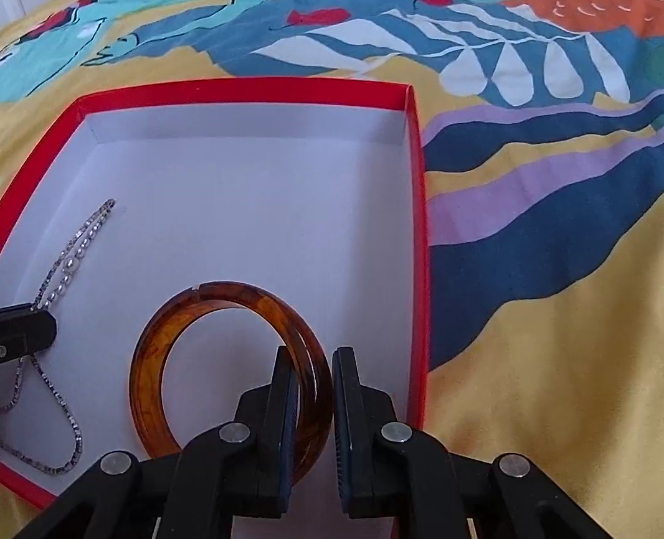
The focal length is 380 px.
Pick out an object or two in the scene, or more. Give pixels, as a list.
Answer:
- amber bangle (182, 334)

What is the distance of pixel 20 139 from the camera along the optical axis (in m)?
0.239

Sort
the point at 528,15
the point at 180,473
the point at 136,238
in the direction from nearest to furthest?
the point at 180,473, the point at 136,238, the point at 528,15

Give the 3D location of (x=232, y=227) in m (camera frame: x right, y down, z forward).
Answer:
(-0.046, -0.020, 0.175)

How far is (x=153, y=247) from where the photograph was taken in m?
0.171

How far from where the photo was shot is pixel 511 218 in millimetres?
165

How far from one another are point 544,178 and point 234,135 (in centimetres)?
17.1

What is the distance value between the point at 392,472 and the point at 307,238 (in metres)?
0.116

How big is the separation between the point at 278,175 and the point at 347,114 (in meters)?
0.048

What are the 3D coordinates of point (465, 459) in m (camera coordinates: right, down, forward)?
(0.030, 0.042, 0.074)

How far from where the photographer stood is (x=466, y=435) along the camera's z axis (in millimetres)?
118

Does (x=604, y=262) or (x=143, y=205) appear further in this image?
(x=143, y=205)

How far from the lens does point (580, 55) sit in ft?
0.836

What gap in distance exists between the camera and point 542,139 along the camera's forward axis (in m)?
0.190

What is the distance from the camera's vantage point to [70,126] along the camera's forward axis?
187mm

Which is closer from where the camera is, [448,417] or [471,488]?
[471,488]

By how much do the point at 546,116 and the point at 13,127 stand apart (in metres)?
0.443

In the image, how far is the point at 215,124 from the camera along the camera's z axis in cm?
20.0
